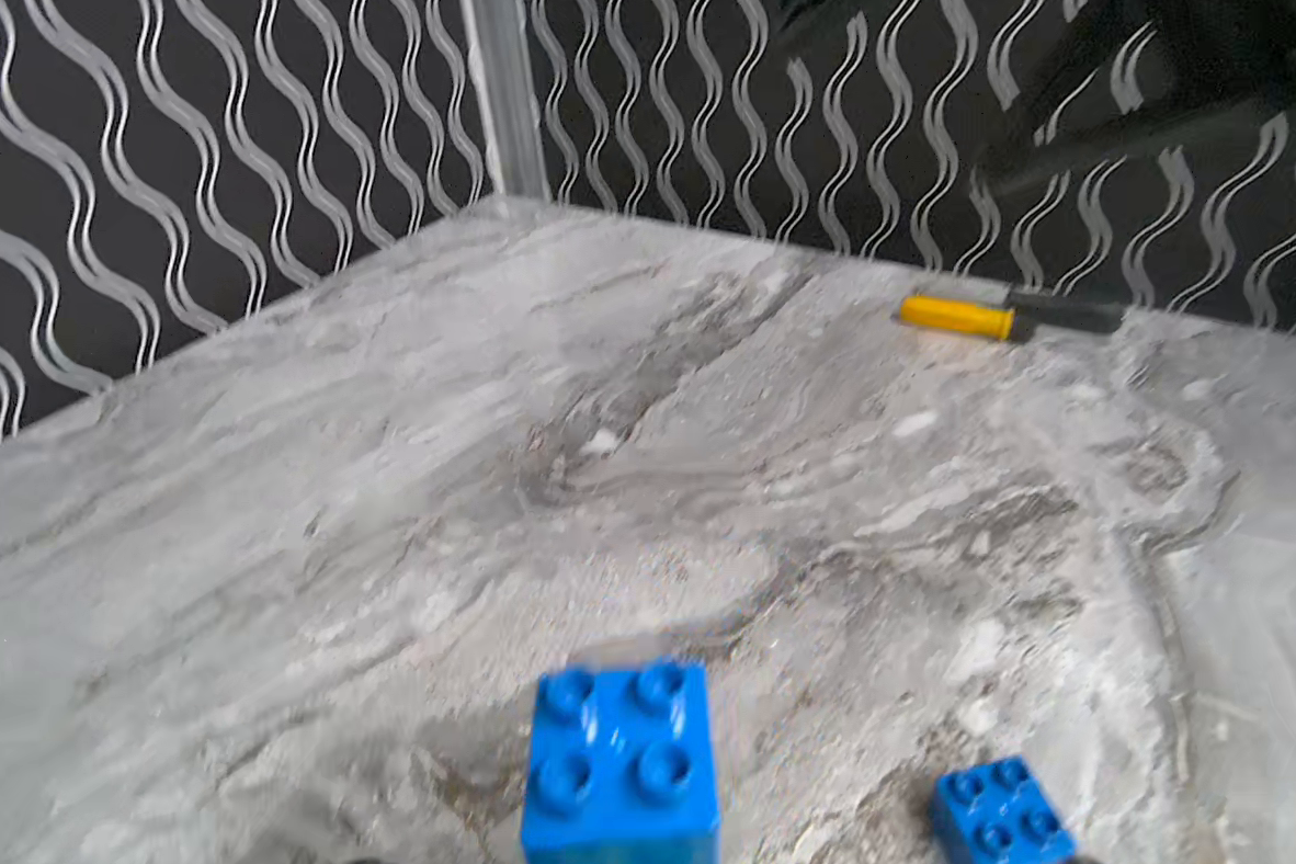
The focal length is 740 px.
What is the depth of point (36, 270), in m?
0.42
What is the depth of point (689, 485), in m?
0.38
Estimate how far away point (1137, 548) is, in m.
0.35
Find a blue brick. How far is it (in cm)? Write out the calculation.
Position in the image: (621, 807)
Endpoints: (526, 789), (714, 772)
Apparent size = sqrt((714 - 526)^2 + (789 - 772)^2) = 189 px
Real size: about 2.9 cm
Depth = focal length * real size / apparent size = 740 * 2.9 / 189 = 11.4 cm
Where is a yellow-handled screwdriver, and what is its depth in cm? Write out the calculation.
Position in the image: (1030, 309)
Endpoints: (899, 316), (1122, 316)
Apparent size = 1122 - 899 = 223 px
Real size: about 14.9 cm
Depth = focal length * real size / apparent size = 740 * 14.9 / 223 = 49.4 cm
